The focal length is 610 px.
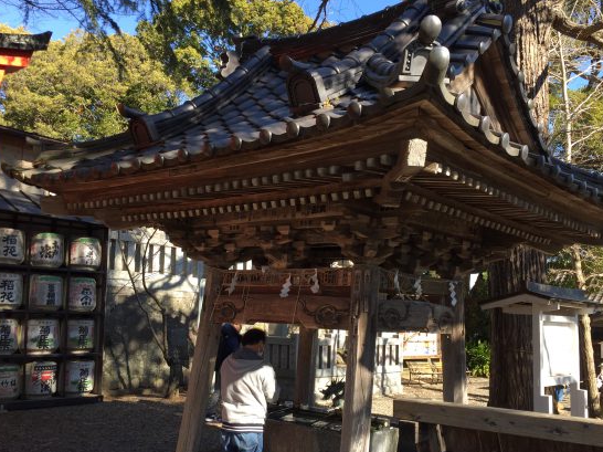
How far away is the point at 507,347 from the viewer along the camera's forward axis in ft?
22.2

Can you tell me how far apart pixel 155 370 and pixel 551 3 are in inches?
386

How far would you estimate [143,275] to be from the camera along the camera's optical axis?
12067 mm

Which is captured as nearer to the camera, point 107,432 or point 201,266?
point 107,432

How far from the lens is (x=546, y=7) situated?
7.33 m

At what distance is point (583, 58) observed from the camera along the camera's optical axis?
560 inches

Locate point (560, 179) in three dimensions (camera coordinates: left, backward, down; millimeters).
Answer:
(-1938, -4513, -347)

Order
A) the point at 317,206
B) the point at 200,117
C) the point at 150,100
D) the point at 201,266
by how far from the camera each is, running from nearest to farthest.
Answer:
the point at 317,206 → the point at 200,117 → the point at 201,266 → the point at 150,100

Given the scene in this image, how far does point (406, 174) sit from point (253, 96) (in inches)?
109

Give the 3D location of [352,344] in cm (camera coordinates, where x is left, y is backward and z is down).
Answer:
(-42, -500, 97)

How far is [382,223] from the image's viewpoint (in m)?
4.98

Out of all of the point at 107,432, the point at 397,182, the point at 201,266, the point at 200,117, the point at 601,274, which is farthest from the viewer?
the point at 201,266

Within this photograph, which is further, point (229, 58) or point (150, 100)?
point (150, 100)

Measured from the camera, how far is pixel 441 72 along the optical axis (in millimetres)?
3182

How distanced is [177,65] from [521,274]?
204 inches

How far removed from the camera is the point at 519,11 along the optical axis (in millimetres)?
7233

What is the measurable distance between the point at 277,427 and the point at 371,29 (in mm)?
4076

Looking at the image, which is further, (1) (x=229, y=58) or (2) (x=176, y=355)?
(2) (x=176, y=355)

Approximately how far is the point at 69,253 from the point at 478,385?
11.9m

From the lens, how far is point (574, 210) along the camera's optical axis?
536 cm

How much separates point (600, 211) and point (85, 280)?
8.68 meters

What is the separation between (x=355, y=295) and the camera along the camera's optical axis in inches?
202

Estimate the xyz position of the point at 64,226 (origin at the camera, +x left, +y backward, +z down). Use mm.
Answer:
(4170, -10998, 3)
